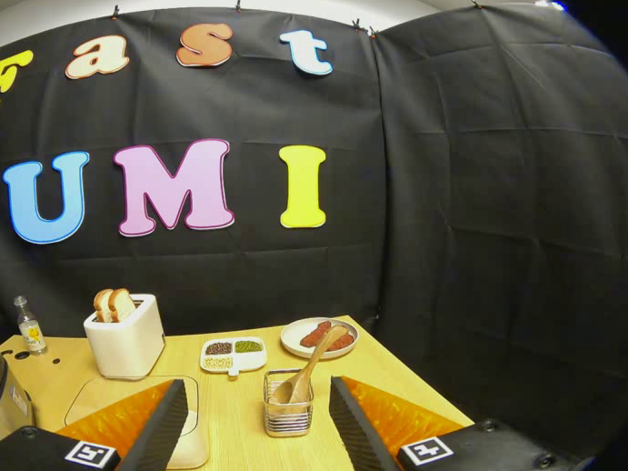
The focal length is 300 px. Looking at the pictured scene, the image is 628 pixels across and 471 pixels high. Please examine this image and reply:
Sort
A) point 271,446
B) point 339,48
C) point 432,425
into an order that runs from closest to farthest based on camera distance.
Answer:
point 432,425 < point 271,446 < point 339,48

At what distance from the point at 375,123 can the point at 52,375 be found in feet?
4.999

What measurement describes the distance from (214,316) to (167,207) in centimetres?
41.4

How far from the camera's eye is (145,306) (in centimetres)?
56.6

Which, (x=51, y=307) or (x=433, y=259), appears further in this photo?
(x=433, y=259)

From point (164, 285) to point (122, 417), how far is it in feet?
2.604

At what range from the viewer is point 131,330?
1.547 feet

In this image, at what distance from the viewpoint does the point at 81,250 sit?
646 mm

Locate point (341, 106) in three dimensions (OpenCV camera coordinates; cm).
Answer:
(13.4, -59.5, 108.9)

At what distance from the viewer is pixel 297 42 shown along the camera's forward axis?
984 mm

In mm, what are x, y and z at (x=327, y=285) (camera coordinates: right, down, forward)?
(53, 204, 1055)

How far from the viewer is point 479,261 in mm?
902

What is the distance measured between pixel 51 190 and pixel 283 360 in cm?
84.5

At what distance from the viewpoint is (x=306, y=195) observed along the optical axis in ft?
3.263

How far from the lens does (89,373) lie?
45.6cm

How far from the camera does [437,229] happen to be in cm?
103.7

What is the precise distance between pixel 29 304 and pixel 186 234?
60.2cm

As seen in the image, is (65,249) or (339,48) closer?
(65,249)

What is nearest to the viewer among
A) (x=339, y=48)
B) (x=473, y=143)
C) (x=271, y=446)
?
(x=271, y=446)

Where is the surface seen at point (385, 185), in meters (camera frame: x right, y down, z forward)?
(0.307, -0.236, 1.190)

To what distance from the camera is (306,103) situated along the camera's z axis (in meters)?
1.001

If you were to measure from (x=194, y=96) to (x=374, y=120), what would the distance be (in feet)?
2.508

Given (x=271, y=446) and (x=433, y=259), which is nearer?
(x=271, y=446)
